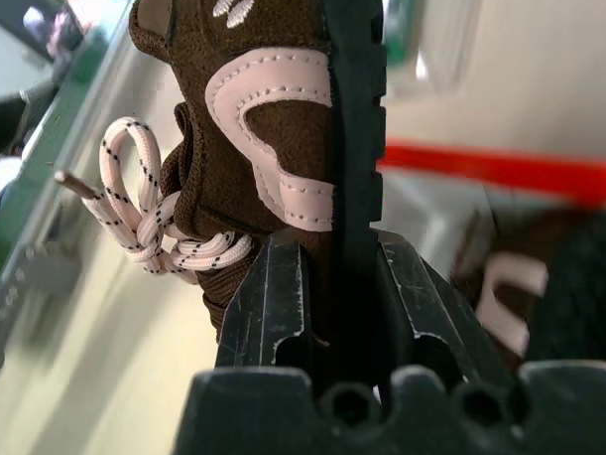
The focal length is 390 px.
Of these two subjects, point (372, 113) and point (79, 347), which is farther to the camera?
point (79, 347)

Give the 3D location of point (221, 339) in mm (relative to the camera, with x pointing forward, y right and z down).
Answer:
(62, -13, 18)

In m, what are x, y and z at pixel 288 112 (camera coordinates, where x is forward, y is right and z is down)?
(0.073, -0.003, -0.021)

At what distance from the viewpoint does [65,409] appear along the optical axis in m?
0.365

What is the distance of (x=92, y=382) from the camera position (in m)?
0.360

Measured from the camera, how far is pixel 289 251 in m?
0.076

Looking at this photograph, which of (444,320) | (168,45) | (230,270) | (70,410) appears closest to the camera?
(444,320)

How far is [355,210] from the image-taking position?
0.237ft

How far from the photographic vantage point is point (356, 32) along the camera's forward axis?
68 millimetres

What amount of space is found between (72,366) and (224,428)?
415 mm

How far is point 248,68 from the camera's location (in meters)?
0.074

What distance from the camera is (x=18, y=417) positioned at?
402 millimetres

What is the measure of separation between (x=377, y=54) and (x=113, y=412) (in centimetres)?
36.6

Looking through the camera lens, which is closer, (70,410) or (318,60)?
(318,60)

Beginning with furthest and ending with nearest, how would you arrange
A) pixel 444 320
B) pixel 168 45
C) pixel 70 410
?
pixel 70 410
pixel 168 45
pixel 444 320

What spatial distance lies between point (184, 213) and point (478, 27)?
293 millimetres

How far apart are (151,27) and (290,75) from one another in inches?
1.86

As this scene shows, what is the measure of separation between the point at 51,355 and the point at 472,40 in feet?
1.637

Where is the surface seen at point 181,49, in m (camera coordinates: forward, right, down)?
(0.084, -0.026, -0.038)

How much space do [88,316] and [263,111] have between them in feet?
1.331

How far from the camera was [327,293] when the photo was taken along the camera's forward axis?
0.078 meters

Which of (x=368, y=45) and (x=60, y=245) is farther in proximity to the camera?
(x=60, y=245)

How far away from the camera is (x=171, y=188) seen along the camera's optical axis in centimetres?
12.1
